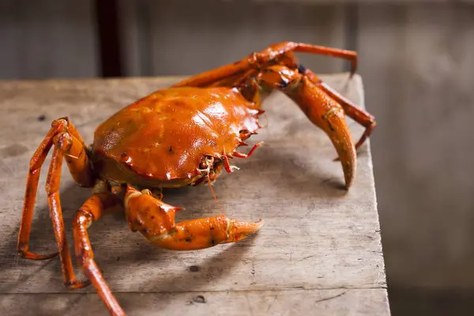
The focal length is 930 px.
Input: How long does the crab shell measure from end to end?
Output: 0.102m.
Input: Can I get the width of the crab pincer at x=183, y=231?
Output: 0.023m.
